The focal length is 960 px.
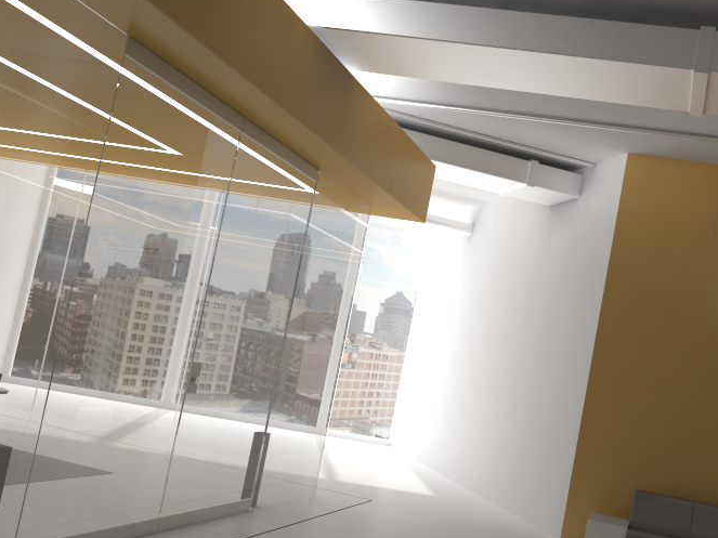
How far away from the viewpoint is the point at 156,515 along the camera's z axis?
7399 mm

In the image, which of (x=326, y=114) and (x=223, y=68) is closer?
(x=223, y=68)

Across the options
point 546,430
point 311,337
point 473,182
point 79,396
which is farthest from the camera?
point 473,182

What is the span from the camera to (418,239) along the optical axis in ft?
61.7

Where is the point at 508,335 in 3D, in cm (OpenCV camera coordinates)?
(213, 94, 1353)

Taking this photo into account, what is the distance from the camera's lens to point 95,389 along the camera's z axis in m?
6.38

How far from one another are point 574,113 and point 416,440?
848 centimetres

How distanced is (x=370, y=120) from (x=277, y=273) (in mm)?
1670

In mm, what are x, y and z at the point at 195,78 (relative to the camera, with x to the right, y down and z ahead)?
(-1132, -1326, 6807)

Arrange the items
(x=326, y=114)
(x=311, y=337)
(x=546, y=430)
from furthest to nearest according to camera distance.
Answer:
(x=546, y=430) > (x=311, y=337) > (x=326, y=114)

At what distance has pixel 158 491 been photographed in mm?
7371

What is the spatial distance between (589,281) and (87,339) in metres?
6.75

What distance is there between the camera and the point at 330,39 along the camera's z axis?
7.76 metres

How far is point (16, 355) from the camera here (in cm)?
557

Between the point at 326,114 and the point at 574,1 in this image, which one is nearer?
the point at 574,1

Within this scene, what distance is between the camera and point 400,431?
18.0 m

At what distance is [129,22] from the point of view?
5.81 metres

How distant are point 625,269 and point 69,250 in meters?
6.86

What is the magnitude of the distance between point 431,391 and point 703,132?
8.14 metres

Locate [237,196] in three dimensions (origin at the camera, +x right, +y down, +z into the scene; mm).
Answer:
(-970, -583, 7829)

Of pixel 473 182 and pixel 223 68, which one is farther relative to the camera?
pixel 473 182

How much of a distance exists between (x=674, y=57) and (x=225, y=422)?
4.66 m

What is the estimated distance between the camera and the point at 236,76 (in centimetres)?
652
